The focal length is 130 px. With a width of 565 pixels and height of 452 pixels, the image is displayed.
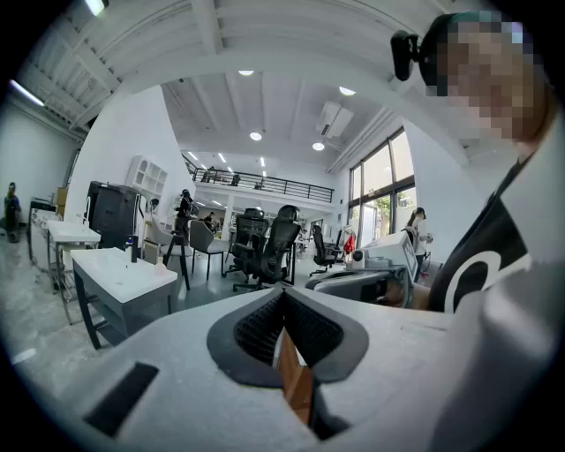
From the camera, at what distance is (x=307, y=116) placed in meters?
4.91

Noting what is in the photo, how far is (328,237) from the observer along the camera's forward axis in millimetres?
6769

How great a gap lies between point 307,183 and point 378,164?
3.77 m

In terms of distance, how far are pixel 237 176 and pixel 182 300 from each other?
7.13 meters

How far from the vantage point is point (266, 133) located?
640.9cm

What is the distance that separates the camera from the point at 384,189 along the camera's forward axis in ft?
12.03

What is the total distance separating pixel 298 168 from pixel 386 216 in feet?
16.58

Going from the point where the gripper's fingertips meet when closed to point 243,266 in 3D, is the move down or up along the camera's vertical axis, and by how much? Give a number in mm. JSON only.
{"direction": "down", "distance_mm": 399}

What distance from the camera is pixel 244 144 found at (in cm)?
647.2

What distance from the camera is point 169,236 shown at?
113.3 cm

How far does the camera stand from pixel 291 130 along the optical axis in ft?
19.10

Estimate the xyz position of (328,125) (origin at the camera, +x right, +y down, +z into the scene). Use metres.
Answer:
(1.597, -3.393, 3.887)

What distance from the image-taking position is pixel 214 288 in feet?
4.99

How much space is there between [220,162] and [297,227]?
7899 millimetres

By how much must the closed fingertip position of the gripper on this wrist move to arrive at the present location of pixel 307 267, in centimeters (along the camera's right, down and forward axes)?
(68.3, 119.4, 345.8)

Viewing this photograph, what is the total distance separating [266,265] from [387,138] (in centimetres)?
557.8

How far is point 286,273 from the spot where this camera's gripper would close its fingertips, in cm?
143.4

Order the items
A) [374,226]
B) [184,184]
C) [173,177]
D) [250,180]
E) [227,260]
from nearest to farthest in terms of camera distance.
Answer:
[227,260] → [173,177] → [184,184] → [374,226] → [250,180]

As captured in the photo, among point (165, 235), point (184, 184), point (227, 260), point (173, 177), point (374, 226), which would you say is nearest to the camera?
point (165, 235)

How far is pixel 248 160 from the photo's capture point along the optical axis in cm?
709.1

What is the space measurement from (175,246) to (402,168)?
5538 millimetres

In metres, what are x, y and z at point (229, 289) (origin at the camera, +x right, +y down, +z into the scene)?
(-0.709, 0.872, 1.584)

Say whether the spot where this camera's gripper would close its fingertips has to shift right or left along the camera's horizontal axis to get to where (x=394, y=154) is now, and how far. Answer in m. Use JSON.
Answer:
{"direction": "right", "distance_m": 3.678}

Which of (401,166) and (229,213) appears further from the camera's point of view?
(229,213)

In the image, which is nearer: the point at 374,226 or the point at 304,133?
the point at 374,226

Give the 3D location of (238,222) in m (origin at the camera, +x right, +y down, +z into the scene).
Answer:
(-0.661, -0.019, 1.942)

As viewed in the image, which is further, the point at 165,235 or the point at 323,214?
the point at 323,214
